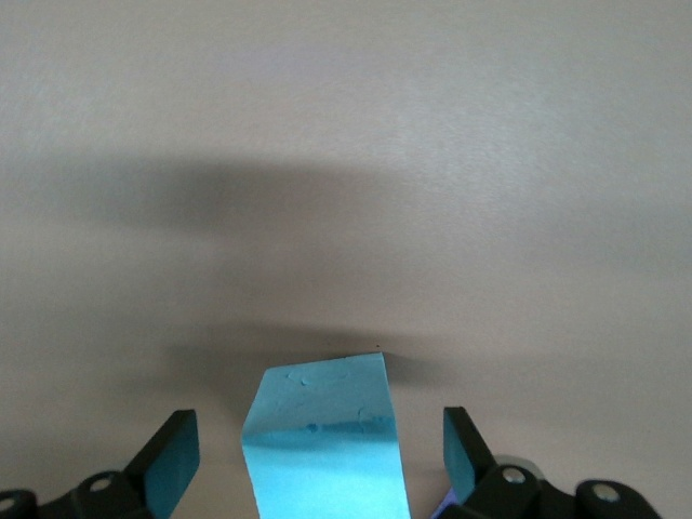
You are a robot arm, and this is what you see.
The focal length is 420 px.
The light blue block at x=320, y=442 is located 1.2 centimetres from the end effector's fingertips.
